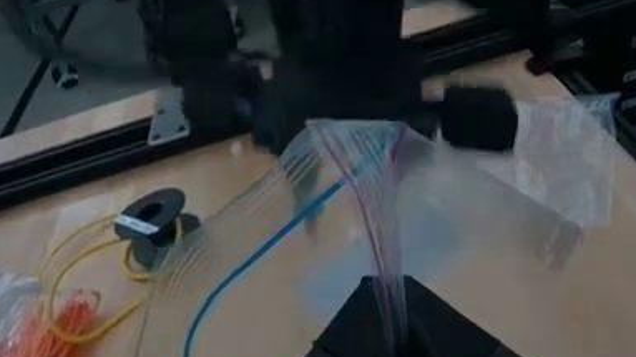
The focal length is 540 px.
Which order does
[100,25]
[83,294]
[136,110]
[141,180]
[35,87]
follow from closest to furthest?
[83,294] < [141,180] < [136,110] < [35,87] < [100,25]

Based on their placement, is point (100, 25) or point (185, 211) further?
point (100, 25)

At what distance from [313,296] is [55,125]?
1.707 ft

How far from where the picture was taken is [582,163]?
0.432 m

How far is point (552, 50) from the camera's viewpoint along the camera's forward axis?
56.9 centimetres

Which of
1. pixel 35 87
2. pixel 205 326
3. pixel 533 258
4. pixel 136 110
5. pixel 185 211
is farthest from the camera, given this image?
pixel 35 87

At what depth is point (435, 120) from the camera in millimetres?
279

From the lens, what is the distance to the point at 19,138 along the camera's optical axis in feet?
2.484

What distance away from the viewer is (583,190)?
414 mm

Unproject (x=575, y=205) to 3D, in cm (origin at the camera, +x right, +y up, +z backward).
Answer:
(20.0, -2.1, -40.6)

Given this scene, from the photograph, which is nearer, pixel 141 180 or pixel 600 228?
pixel 600 228

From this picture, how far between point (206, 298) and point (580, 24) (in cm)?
47.9

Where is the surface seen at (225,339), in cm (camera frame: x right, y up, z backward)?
(-7.1, -12.3, -40.9)

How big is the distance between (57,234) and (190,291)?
204mm

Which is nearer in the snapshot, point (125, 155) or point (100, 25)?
point (125, 155)

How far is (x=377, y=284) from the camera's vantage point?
0.323ft

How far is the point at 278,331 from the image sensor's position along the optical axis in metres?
0.401

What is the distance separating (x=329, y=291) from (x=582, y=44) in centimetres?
40.3

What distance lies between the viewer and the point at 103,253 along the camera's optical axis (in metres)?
0.528

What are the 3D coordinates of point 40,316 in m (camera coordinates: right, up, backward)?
(-0.228, -0.114, -0.447)

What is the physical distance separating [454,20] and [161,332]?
489 millimetres

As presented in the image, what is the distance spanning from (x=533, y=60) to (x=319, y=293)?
352 millimetres

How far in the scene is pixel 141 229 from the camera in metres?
0.468
